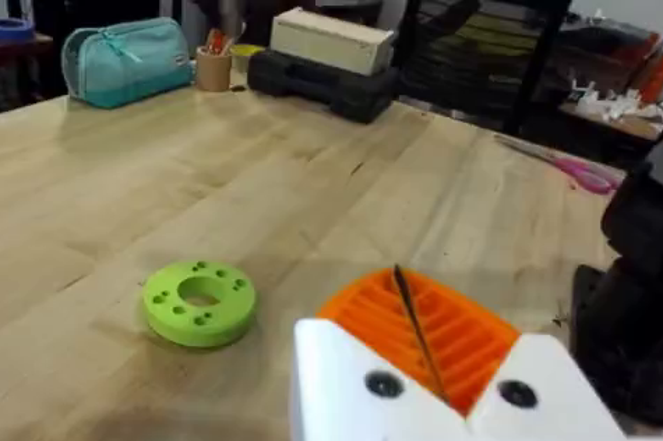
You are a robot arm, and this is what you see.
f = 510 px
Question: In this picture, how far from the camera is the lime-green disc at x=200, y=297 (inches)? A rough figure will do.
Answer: Around 17 in.

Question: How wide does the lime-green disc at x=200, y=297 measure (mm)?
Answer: 85 mm

